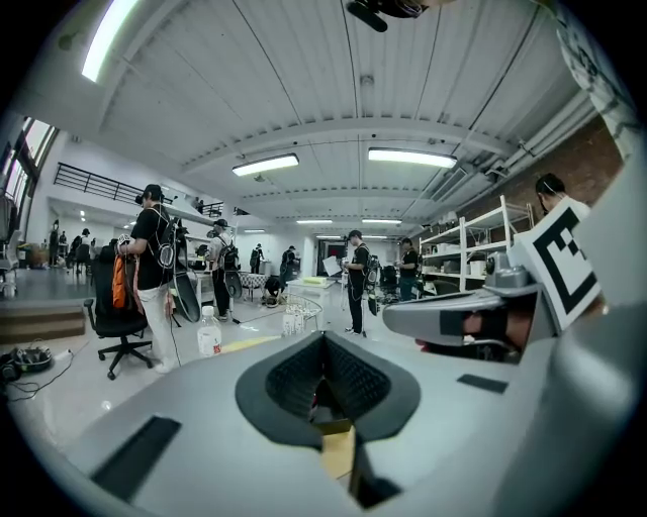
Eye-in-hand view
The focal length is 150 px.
Is the spot at pixel (202,180) nearer to the point the photo was taken from than the spot at pixel (340,158)? (Y/N)
Answer:
N.
Is the spot at pixel (420,144) nearer to the point the photo was taken from than the spot at pixel (248,159)? (Y/N)
Answer:
Y.
Is the spot at pixel (340,327) nearer to the point the photo was taken from than the spot at pixel (242,197)? (Y/N)
Answer:
Y.
i need the depth for the spot at pixel (253,219)
Give it in centimetres.
Answer:
The spot at pixel (253,219) sits about 490 centimeters away.
Checking: how far is the spot at pixel (242,197) from the spot at pixel (253,219)? Give it in centimetres.
Answer:
About 106 centimeters.
Could you work out the distance between the spot at pixel (340,327) and the spot at pixel (202,180)? Give it in centimetres.
Answer:
Around 433 centimeters.
